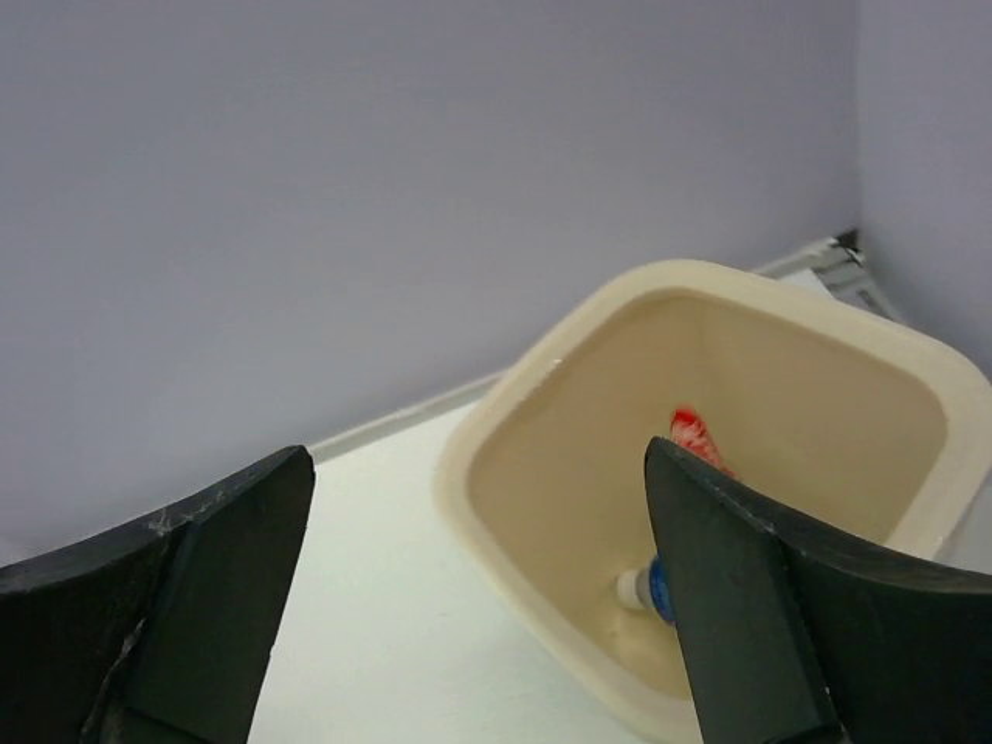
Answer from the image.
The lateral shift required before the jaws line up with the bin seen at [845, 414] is 18.2 cm right.
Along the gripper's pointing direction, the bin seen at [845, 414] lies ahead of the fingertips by 10.2 cm.
